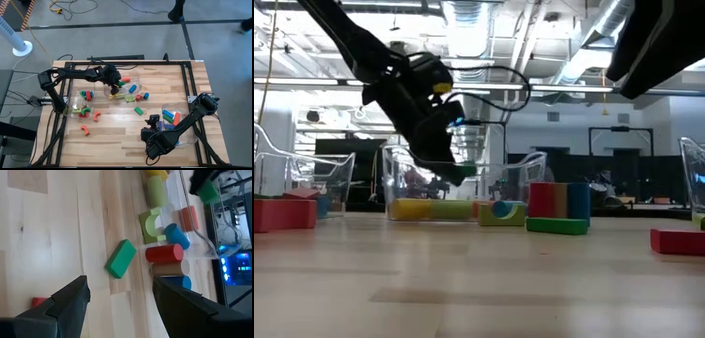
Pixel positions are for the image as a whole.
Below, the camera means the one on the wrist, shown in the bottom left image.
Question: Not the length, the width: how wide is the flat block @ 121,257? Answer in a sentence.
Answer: To fit around the flat block @ 121,257, the fingers should spread 3.2 centimetres.

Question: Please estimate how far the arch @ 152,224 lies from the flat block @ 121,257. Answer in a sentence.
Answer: A string stretched from the arch @ 152,224 to the flat block @ 121,257 would measure 11.1 centimetres.

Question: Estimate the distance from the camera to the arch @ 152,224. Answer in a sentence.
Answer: Measured from the camera, the arch @ 152,224 is 32.4 centimetres away.

